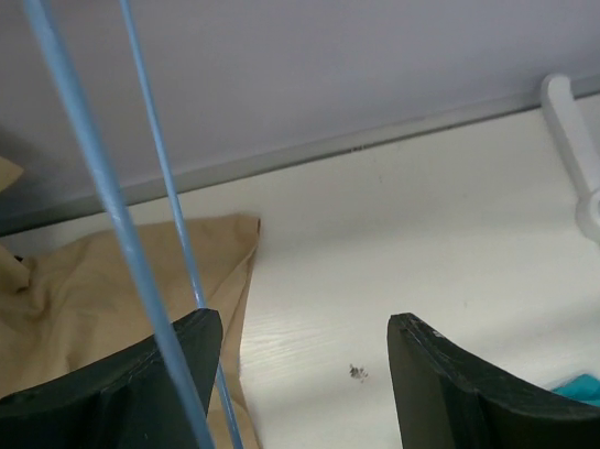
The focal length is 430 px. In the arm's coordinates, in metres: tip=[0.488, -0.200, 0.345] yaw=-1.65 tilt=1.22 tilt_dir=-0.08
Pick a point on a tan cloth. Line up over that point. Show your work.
Tan cloth: at (54, 313)
Going straight down, the gripper lands at: (318, 388)
Error right in the picture ≈ -0.287 m
Error up in the picture ≈ 0.077 m
Picture right, in the arm's axes = (cos(yaw), sin(yaw)) = (cos(-1.65), sin(-1.65)) = (-0.079, -0.997)
Picture up, in the arm's axes = (-sin(yaw), cos(yaw)) = (0.997, -0.079)
Move = error right × picture right + error up × picture up = -0.287 × (-0.079, -0.997) + 0.077 × (0.997, -0.079) = (0.099, 0.280) m
Goal = tip + move = (0.488, -0.200) + (0.099, 0.280) = (0.587, 0.080) m
Length of the move = √(0.099² + 0.280²) = 0.297 m
Lined up before moving (within 0.02 m)? 0.297 ≥ 0.02, so no
